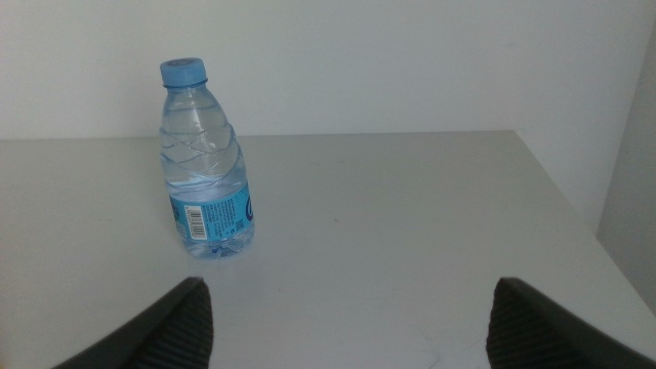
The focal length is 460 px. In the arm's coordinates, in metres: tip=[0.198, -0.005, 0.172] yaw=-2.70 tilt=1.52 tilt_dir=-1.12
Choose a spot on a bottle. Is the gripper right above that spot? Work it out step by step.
Bottle: at (201, 157)
Where the gripper would land: below the image
Error right in the image ≈ -0.108 m
Error up in the image ≈ 0.242 m
Image right, in the arm's axes = (cos(yaw), sin(yaw)) = (cos(-2.70), sin(-2.70)) = (-0.904, -0.427)
Image up, in the arm's axes = (-sin(yaw), cos(yaw)) = (0.427, -0.904)
Move = error right * image right + error up * image up = -0.108 * (-0.904, -0.427) + 0.242 * (0.427, -0.904) = (0.201, -0.173) m
New position = tip + move = (0.198, -0.005) + (0.201, -0.173) = (0.399, -0.178) m
Length of the move = sqrt(0.201^2 + (-0.173)^2) = 0.265 m
Lined up (within 0.02 m)? 0.265 >= 0.02, so no
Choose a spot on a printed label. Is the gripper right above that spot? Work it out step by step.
Printed label: at (212, 220)
Where the gripper would land: below the image
Error right in the image ≈ -0.109 m
Error up in the image ≈ 0.245 m
Image right, in the arm's axes = (cos(yaw), sin(yaw)) = (cos(-2.70), sin(-2.70)) = (-0.904, -0.427)
Image up, in the arm's axes = (-sin(yaw), cos(yaw)) = (0.427, -0.904)
Move = error right * image right + error up * image up = -0.109 * (-0.904, -0.427) + 0.245 * (0.427, -0.904) = (0.203, -0.175) m
New position = tip + move = (0.198, -0.005) + (0.203, -0.175) = (0.401, -0.180) m
Length of the move = sqrt(0.203^2 + (-0.175)^2) = 0.268 m
Lined up (within 0.02 m)? 0.268 >= 0.02, so no
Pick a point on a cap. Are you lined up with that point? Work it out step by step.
Cap: at (182, 71)
Where the gripper would land: below the image
Error right in the image ≈ -0.109 m
Error up in the image ≈ 0.240 m
Image right, in the arm's axes = (cos(yaw), sin(yaw)) = (cos(-2.70), sin(-2.70)) = (-0.904, -0.427)
Image up, in the arm's axes = (-sin(yaw), cos(yaw)) = (0.427, -0.904)
Move = error right * image right + error up * image up = -0.109 * (-0.904, -0.427) + 0.240 * (0.427, -0.904) = (0.201, -0.170) m
New position = tip + move = (0.198, -0.005) + (0.201, -0.170) = (0.399, -0.175) m
Length of the move = sqrt(0.201^2 + (-0.170)^2) = 0.263 m
Lined up (within 0.02 m)? 0.263 >= 0.02, so no
